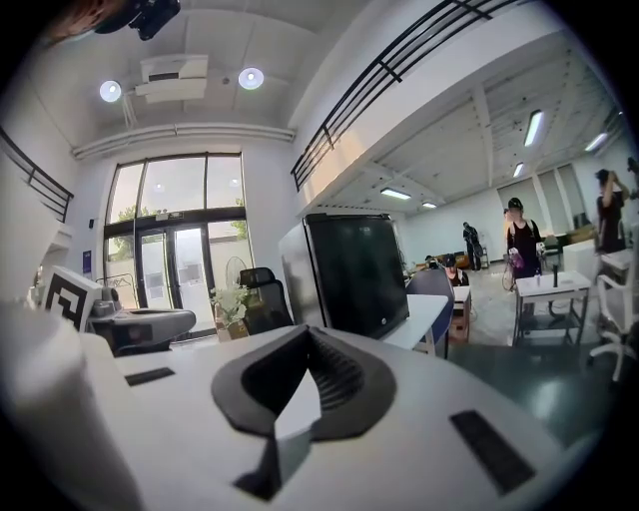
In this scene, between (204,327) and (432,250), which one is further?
(432,250)

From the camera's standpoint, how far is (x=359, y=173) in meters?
2.66

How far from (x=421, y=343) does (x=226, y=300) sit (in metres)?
1.13

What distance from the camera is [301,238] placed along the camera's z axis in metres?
0.49

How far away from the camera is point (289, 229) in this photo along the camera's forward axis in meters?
3.56

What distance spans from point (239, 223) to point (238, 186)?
38.96 inches

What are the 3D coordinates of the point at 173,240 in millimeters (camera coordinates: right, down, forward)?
(-2905, -285, 2488)

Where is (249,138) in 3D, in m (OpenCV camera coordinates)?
(-1.701, -3.125, 3.314)

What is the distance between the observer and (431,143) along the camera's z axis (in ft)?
5.90

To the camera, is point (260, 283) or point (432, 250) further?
point (432, 250)

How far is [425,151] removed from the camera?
2.02 m

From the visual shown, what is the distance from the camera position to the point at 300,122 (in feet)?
10.81

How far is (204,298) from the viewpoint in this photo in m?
2.66

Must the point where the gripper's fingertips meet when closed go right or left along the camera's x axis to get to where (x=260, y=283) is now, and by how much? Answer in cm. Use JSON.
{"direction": "left", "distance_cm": 46.4}

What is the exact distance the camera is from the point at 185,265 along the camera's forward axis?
2.56 metres

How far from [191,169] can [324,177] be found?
10.806 feet

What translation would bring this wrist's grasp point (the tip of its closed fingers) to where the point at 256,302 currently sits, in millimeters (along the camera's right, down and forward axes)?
(-479, 376, 1124)

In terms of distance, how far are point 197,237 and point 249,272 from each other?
8.114 feet

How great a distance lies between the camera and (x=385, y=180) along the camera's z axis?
2.92 metres

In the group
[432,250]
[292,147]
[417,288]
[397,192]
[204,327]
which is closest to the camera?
[417,288]

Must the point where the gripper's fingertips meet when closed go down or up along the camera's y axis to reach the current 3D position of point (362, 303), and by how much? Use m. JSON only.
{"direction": "down", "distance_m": 0.118}

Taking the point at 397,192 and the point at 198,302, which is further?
the point at 397,192

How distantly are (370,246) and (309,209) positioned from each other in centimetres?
301.6

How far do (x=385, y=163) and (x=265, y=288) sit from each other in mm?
2899

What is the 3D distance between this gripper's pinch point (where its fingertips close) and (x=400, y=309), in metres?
0.62

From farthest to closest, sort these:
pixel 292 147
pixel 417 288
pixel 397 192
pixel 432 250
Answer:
pixel 432 250 > pixel 292 147 > pixel 397 192 > pixel 417 288

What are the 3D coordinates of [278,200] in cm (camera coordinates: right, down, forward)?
(-83.6, -131.7, 354.1)
